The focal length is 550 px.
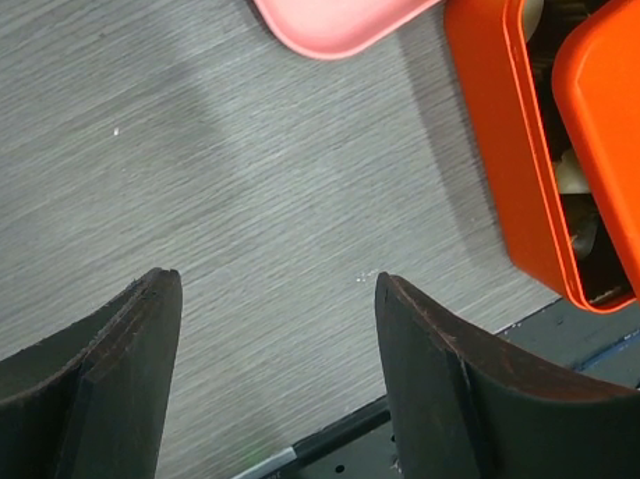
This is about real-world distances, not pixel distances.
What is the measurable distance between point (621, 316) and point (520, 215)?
0.471 feet

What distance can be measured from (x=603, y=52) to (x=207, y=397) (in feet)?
0.86

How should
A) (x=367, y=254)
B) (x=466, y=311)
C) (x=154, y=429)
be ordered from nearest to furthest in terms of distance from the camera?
(x=154, y=429) → (x=367, y=254) → (x=466, y=311)

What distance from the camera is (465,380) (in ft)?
0.26

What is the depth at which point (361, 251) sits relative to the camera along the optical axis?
0.31 m

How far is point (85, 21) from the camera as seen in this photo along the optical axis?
23.1 cm

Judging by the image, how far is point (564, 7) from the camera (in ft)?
0.87

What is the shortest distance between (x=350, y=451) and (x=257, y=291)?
0.13 meters

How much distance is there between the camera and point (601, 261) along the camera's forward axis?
30.9cm

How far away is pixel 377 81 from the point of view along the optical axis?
27.9 centimetres

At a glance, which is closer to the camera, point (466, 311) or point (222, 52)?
point (222, 52)

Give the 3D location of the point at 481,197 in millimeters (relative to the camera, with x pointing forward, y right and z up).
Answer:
(321, 93, 25)

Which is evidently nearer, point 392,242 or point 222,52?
point 222,52

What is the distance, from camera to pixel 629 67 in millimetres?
235

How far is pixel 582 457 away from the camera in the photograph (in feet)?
0.18

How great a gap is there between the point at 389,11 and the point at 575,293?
17.2 cm

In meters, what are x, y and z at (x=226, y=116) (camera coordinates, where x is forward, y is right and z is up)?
(0.263, -0.046, 0.060)

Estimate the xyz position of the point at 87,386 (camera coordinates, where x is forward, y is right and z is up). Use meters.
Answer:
(0.077, -0.033, -0.021)

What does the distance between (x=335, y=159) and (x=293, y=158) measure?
0.02 metres

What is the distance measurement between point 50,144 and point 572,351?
1.137 feet

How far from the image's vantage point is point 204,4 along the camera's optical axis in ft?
0.80

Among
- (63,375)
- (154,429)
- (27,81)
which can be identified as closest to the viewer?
(63,375)

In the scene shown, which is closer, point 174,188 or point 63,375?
point 63,375
